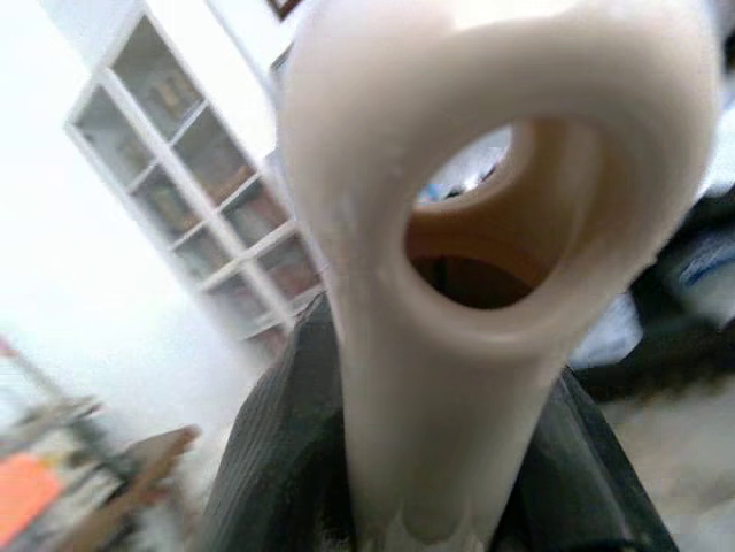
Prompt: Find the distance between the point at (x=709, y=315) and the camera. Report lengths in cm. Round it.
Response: The depth is 81 cm.

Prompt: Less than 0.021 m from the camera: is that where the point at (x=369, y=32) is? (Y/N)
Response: N.

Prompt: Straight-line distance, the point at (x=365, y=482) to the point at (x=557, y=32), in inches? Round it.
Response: Estimated: 2 in.

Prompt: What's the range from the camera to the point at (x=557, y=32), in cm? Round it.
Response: Approximately 4 cm.

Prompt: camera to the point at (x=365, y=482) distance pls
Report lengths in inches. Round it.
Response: 2 in or so.

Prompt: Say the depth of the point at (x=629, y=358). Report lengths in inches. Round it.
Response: The camera is 34 in from the point at (x=629, y=358).

